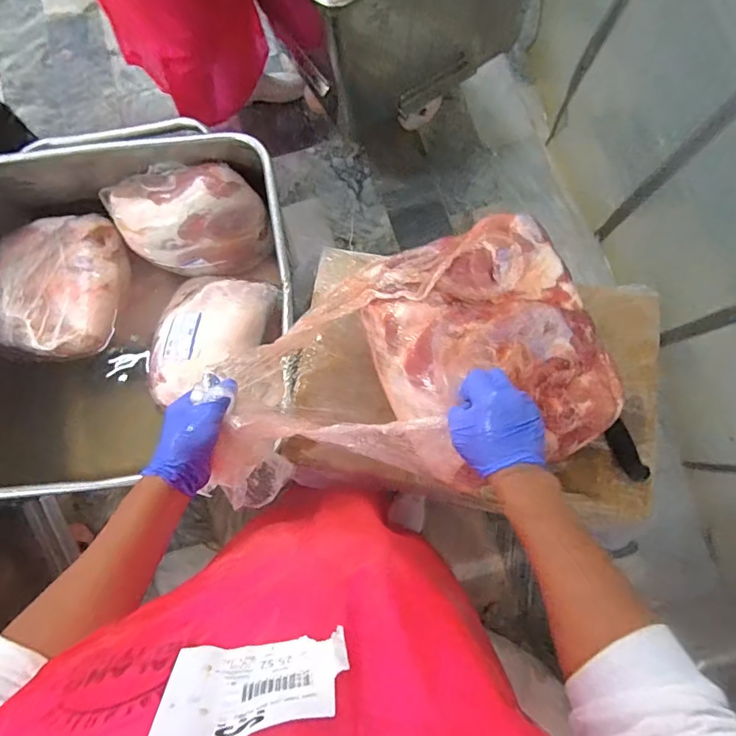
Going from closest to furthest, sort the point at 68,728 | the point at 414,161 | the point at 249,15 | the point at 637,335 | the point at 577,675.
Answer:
the point at 68,728
the point at 577,675
the point at 637,335
the point at 249,15
the point at 414,161

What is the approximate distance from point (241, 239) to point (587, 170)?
4.011ft

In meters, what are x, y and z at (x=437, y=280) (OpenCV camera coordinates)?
(0.089, -0.112, 0.602)

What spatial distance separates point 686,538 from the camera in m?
1.429

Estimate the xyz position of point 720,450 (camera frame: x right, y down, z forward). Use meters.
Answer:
(0.972, 0.227, 1.295)

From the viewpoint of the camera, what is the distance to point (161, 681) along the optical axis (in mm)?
225

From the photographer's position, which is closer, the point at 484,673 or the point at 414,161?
the point at 484,673

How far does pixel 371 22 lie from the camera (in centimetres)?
109.2

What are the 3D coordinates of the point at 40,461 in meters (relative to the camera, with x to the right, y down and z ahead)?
(-0.771, 0.219, 1.108)

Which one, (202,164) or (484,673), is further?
(202,164)

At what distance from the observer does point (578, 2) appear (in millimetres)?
1709

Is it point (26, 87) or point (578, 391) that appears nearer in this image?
point (578, 391)

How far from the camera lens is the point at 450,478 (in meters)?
0.622

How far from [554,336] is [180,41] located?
125.2 cm

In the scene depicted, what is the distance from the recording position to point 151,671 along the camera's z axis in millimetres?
232

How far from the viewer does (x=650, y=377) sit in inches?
29.65

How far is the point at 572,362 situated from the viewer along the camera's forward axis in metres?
0.605

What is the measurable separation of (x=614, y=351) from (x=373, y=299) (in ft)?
1.381

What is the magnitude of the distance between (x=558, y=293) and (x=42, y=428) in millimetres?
1147

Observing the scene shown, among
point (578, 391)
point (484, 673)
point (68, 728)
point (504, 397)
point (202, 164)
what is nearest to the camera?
point (68, 728)

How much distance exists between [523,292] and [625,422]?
0.994 ft

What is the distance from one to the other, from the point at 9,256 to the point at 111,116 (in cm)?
93.5

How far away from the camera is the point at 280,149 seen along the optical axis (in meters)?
1.617
